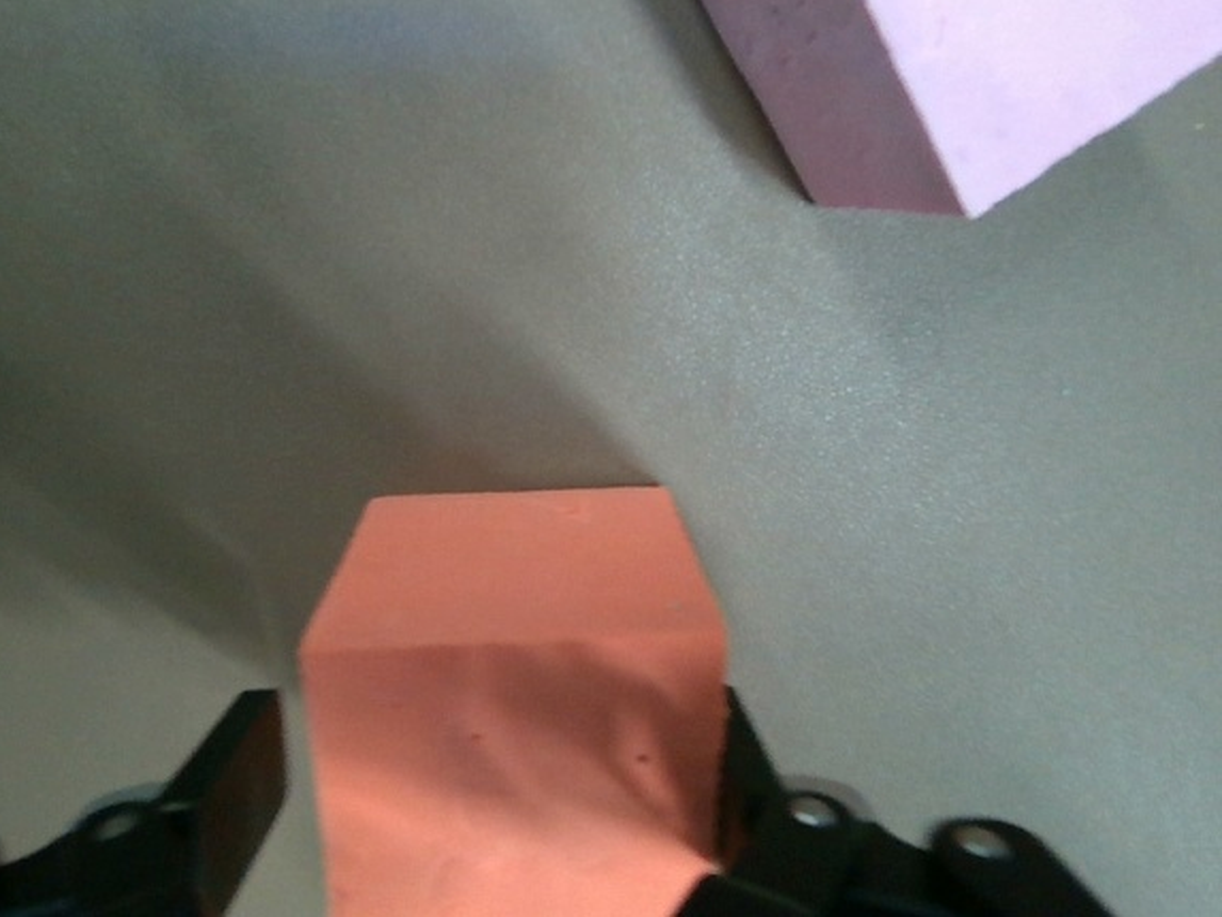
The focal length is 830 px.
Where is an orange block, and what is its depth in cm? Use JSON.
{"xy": [512, 651], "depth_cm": 11.4}
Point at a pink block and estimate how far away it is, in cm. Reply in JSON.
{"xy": [935, 43], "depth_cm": 9.8}
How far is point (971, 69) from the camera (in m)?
0.099
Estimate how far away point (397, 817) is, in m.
0.119
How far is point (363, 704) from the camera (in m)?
0.115
